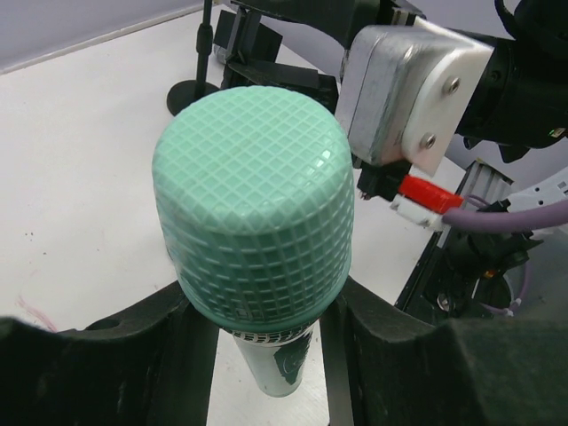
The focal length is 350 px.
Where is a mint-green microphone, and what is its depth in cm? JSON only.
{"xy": [251, 166], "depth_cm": 6.0}
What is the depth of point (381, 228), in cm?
59.1
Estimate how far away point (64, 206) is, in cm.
46.0
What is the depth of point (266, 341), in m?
0.10
